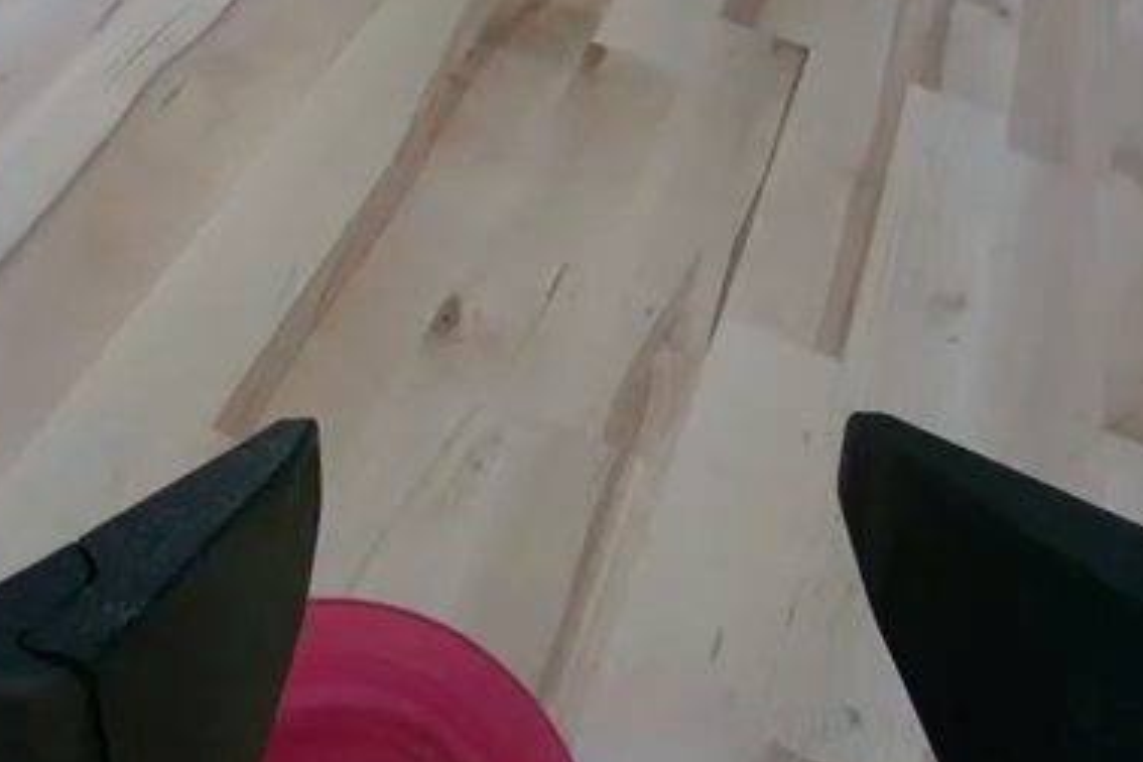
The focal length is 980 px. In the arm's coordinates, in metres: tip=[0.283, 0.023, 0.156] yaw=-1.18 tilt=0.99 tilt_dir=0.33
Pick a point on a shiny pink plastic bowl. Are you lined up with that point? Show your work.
Shiny pink plastic bowl: pixel (415, 739)
Going straight down, the gripper lands at: (479, 742)
Offset right in the picture ≈ -0.015 m
Offset up in the picture ≈ 0.004 m
Picture right, in the arm's axes = (cos(yaw), sin(yaw)) = (cos(-1.18), sin(-1.18)) = (0.381, -0.925)
Picture up, in the arm's axes = (-sin(yaw), cos(yaw)) = (0.925, 0.381)
Move = offset right × picture right + offset up × picture up = -0.015 × (0.381, -0.925) + 0.004 × (0.925, 0.381) = (-0.002, 0.015) m
Goal = tip + move = (0.283, 0.023) + (-0.002, 0.015) = (0.281, 0.038) m
Distance to move = √((-0.002)² + 0.015²) = 0.015 m
Lined up (within 0.02 m)? 0.015 < 0.02, so yes
